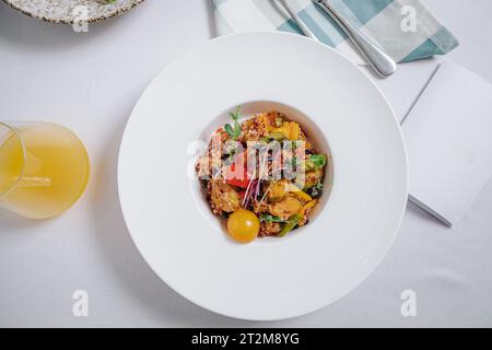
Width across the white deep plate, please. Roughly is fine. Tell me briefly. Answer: 272mm
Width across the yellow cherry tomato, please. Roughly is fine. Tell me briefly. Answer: 30mm
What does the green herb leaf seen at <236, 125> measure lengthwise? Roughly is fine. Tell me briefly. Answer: Roughly 31mm.
